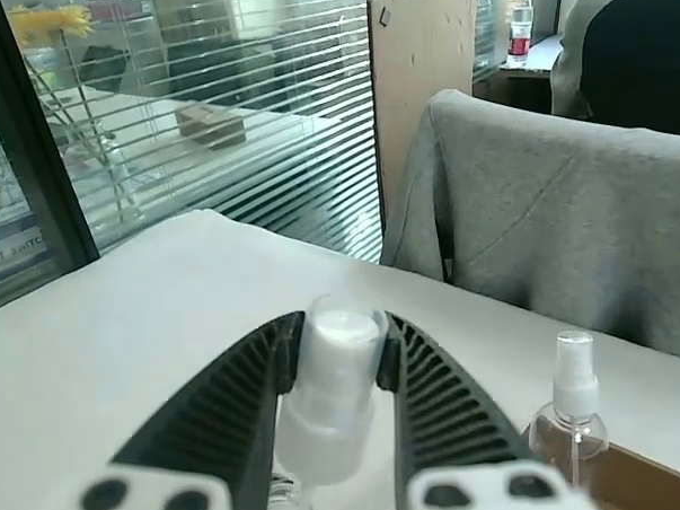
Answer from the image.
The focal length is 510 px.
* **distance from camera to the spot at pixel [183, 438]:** 9 cm
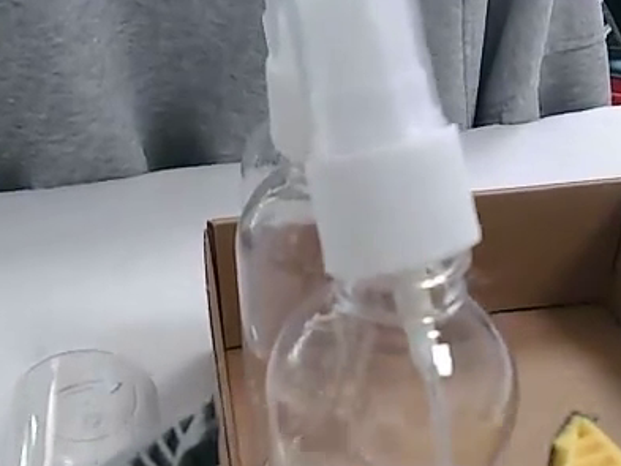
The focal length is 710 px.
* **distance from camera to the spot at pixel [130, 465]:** 10 cm
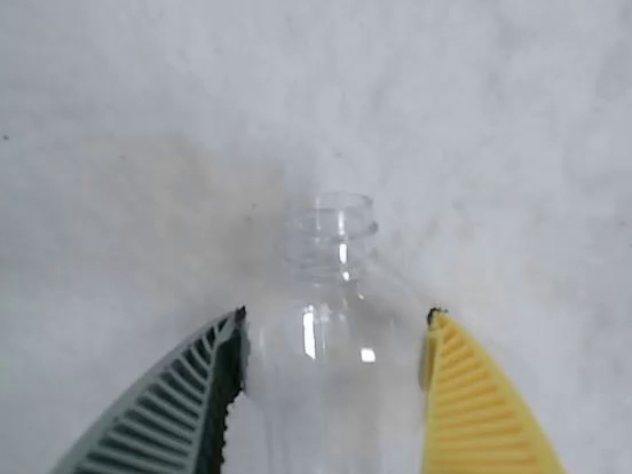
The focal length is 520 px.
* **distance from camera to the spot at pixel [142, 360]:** 14 cm
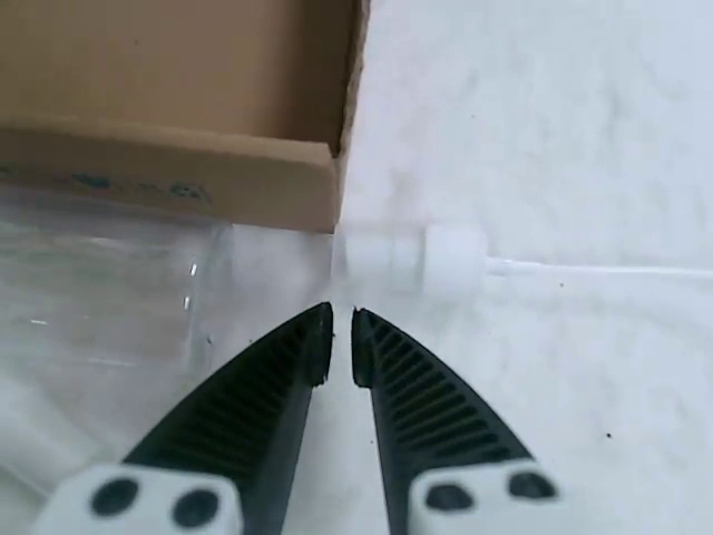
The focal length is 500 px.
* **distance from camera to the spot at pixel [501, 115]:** 18 cm
